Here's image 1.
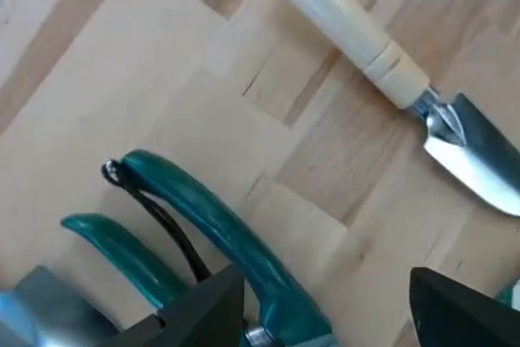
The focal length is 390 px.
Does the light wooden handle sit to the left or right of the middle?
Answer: Right.
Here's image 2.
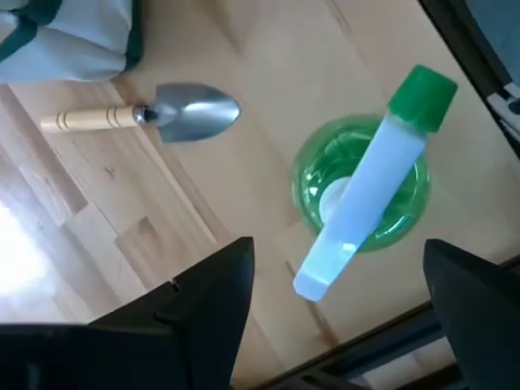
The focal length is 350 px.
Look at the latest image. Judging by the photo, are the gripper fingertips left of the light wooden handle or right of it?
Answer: Right.
